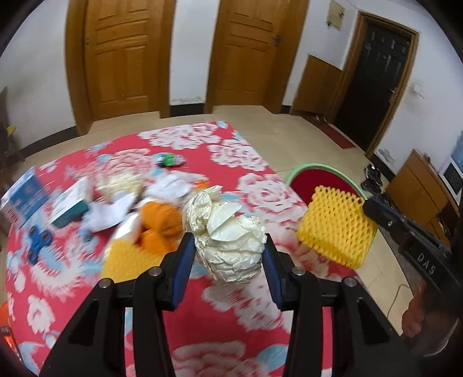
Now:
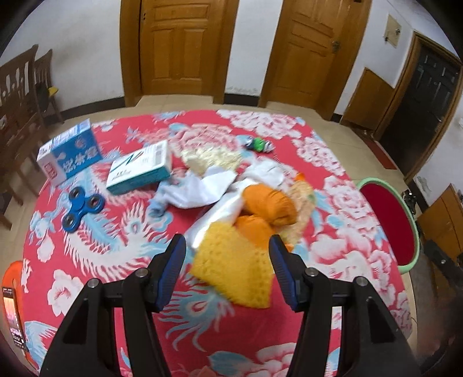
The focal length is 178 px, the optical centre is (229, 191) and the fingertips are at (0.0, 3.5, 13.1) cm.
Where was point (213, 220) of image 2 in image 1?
[116, 238]
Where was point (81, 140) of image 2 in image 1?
[29, 186]
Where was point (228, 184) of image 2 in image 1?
[129, 205]
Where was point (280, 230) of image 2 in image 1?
[175, 239]
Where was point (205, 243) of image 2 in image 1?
[107, 257]
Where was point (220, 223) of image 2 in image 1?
[121, 240]
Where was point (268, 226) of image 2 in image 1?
[161, 237]
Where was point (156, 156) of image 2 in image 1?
[78, 191]
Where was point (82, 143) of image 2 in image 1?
[31, 189]
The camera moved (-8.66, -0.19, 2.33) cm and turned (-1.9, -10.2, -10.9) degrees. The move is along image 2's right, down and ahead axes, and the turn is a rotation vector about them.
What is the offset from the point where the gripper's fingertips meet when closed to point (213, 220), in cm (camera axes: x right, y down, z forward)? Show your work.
Match in image 1: (116, 238)
Lens distortion: too large to triangulate
Estimated depth ≈ 16.7 cm
Right of the camera = (x - centre x) × depth / focal length = (213 - 229) × 16.7 / 178 = -1.5 cm
Down from the camera = (y - centre y) × depth / focal length = (220 - 191) × 16.7 / 178 = 2.7 cm
Offset = (right, down, depth) - fingertips = (-1.5, 2.7, 16.7) - (0.0, 3.5, 13.1) = (-1.5, -0.8, 3.6) cm
Would closing now pinch that exact spot? no
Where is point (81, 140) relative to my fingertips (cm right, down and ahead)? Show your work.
Match in image 1: (29, 186)
Lens distortion: too large to triangulate
Estimated depth ≈ 18.9 cm
Right of the camera ≈ -22.2 cm
Down from the camera ≈ -7.7 cm
Offset = (right, down, depth) - fingertips = (-22.2, -7.7, 18.9) - (0.0, 3.5, 13.1) = (-22.2, -11.2, 5.8) cm
Would closing now pinch that exact spot? no
